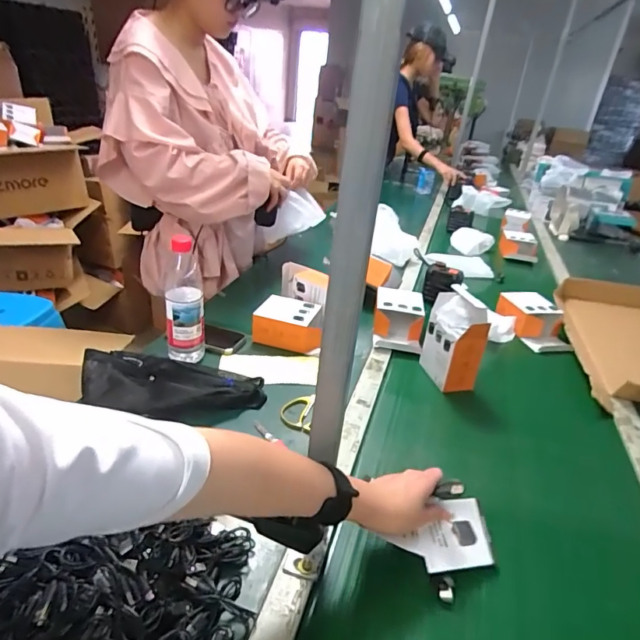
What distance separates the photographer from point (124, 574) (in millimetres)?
420

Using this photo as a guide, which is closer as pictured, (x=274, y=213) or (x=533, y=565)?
(x=533, y=565)

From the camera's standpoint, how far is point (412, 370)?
0.86 meters

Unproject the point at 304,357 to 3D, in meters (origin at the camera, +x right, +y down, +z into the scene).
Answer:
(-0.029, 0.072, 0.864)

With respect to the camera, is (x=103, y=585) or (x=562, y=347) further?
(x=562, y=347)

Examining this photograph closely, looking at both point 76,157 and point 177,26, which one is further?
point 76,157

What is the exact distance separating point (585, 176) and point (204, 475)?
2.33 metres

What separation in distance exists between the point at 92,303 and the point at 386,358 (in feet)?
5.83

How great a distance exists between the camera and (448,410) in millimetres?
767

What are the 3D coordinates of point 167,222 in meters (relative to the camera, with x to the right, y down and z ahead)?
(-0.379, -0.242, 1.121)

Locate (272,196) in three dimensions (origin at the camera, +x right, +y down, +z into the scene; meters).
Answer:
(-0.110, -0.287, 1.052)

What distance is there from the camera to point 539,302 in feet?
3.54

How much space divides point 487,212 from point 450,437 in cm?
168.3

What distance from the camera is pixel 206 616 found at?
0.43m

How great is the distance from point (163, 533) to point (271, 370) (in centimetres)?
41.0

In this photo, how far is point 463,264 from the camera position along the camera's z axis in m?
1.36

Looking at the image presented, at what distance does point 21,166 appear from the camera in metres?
1.77

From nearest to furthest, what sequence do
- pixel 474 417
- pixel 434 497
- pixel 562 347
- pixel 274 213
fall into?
pixel 434 497 < pixel 474 417 < pixel 562 347 < pixel 274 213

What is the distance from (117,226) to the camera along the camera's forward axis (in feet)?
7.18

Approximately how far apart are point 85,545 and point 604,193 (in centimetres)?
236.9

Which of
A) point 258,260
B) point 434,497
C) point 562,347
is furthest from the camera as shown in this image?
point 258,260

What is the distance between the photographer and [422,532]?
500mm

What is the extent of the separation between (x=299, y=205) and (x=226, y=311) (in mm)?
324
